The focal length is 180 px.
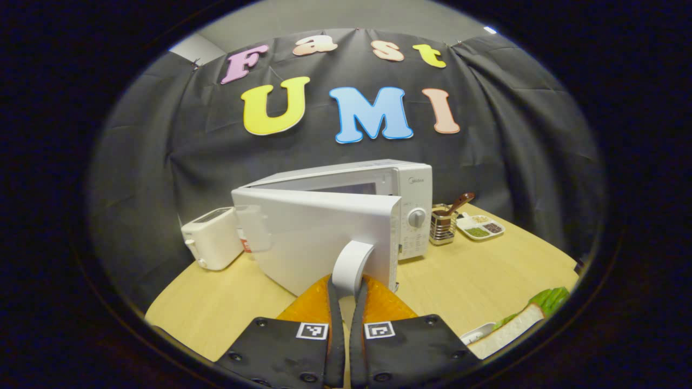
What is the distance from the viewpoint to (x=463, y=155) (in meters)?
0.76

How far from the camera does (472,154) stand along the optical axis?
754 millimetres

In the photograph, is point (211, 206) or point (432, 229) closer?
point (432, 229)

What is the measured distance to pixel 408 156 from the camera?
2.469ft

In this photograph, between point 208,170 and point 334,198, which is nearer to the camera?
point 334,198

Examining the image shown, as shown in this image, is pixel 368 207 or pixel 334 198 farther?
pixel 334 198

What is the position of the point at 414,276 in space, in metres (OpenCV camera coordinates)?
(0.164, 0.215, 0.353)

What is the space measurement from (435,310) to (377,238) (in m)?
0.28

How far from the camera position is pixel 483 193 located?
77.2 centimetres

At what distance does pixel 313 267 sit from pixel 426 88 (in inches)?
41.19

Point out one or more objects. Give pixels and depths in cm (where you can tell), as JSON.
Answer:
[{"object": "white toaster", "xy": [213, 246], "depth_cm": 39.7}, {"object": "microwave oven", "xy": [373, 183], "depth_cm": 35.5}, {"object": "white door handle", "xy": [351, 266], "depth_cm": 11.8}, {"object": "microwave door", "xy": [319, 238], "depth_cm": 16.5}, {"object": "wire caddy", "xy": [443, 226]}]

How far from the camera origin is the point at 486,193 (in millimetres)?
771

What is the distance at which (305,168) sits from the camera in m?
0.72

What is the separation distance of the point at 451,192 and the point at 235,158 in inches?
42.20

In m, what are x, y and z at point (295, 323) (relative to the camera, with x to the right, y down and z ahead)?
(-0.027, 0.075, 0.065)

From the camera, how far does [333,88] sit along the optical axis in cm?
65.9

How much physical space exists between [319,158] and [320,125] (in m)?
0.17

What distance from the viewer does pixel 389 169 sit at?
34.5 cm
